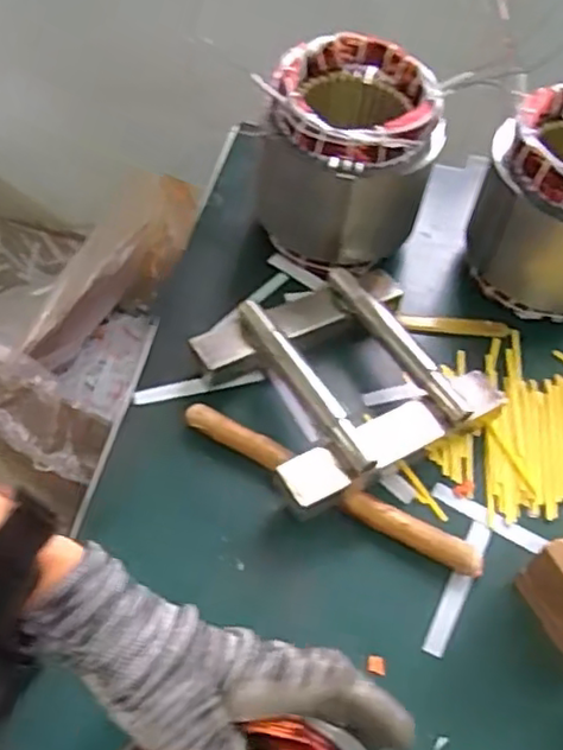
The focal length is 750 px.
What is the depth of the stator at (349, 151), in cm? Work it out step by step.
Edge pixels: (353, 32), (353, 271)
Real span ≈ 21.8 cm
Span in the image = 271 − 32 = 239 px
Depth = focal length × real span / span in the image = 750 × 21.8 / 239 = 68.4 cm
